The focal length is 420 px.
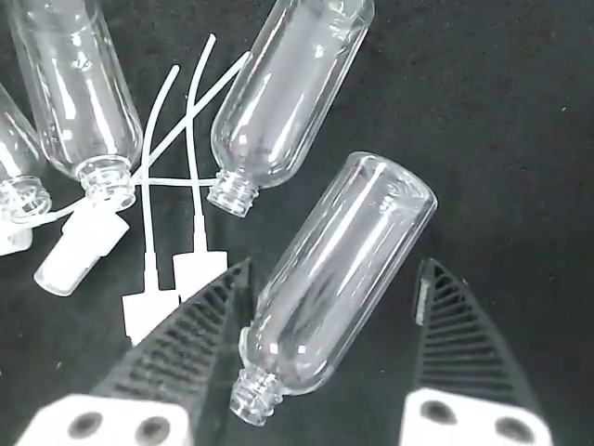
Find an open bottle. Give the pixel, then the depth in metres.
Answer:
(343, 269), 0.158 metres

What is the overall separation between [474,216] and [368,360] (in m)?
0.08

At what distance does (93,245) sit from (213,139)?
2.71 inches

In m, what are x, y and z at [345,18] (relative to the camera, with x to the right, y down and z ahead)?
(0.024, -0.086, 0.183)

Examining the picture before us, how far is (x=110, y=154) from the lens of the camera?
17.9 cm

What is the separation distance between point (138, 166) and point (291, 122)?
7.9cm

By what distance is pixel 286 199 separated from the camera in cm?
19.5

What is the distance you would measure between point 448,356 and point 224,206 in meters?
0.11

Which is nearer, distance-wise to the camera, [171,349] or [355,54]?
[171,349]

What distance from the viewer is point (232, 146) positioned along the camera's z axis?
0.17 m

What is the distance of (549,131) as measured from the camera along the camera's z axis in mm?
195

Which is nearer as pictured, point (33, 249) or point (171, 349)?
point (171, 349)

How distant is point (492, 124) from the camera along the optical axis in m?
0.20

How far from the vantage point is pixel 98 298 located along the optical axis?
190mm

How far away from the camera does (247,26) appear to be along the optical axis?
21.6cm

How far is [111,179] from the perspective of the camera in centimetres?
17.9

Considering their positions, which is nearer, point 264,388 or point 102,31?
point 264,388

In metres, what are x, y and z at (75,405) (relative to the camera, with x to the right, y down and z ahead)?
(-0.040, 0.035, 0.078)
